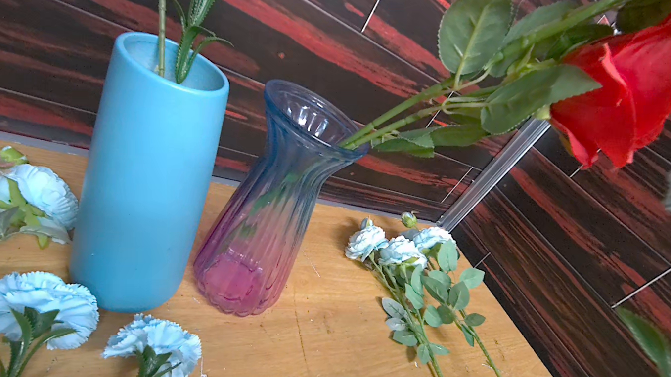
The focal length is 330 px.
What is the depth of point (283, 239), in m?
0.32
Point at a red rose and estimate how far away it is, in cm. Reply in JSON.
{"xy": [626, 91], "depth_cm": 15.2}
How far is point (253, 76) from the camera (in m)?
0.44
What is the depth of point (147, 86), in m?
0.20
